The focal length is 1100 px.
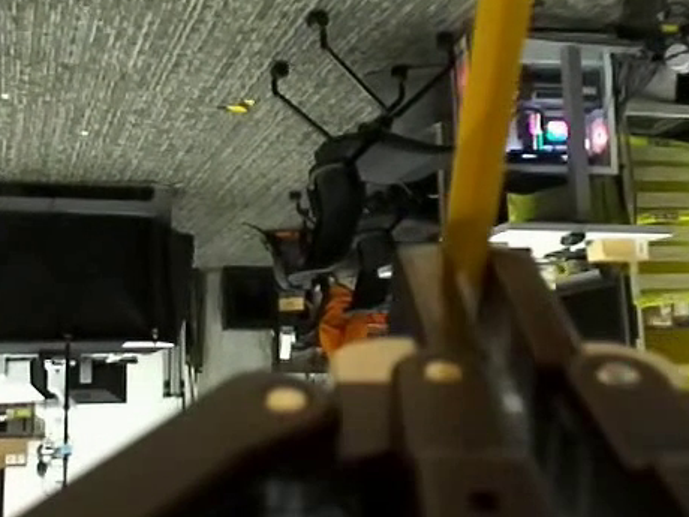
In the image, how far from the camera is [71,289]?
18.562 feet

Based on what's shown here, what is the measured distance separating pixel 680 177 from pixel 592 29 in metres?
0.774

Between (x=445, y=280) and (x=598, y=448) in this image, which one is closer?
(x=598, y=448)

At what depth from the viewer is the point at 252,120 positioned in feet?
15.685

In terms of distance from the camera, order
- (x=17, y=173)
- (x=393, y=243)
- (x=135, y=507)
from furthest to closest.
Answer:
1. (x=17, y=173)
2. (x=393, y=243)
3. (x=135, y=507)

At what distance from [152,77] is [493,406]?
4.142 m

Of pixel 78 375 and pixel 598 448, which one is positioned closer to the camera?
pixel 598 448

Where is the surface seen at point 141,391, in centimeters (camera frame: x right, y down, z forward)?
(-132.7, 86.6, 712.8)

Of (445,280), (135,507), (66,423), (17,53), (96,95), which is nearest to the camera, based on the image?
(135,507)

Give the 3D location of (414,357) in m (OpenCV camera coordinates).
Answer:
(0.008, 0.012, 0.133)

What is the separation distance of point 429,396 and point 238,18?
140.70 inches

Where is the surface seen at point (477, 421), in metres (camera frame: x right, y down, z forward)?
(0.014, 0.017, 0.119)

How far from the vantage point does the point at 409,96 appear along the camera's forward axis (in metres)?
4.285

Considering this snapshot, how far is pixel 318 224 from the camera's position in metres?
4.315

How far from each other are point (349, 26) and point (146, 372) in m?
4.029

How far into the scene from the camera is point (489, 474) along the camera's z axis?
0.334 ft

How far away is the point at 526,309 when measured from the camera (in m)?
0.149

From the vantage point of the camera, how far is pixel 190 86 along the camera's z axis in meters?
4.274

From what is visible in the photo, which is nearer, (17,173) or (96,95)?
(96,95)

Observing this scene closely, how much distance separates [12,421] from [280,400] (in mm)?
7128

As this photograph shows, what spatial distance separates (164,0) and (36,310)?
2.636 meters

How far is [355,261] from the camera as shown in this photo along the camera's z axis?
4.530 m

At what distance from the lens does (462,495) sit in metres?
0.099
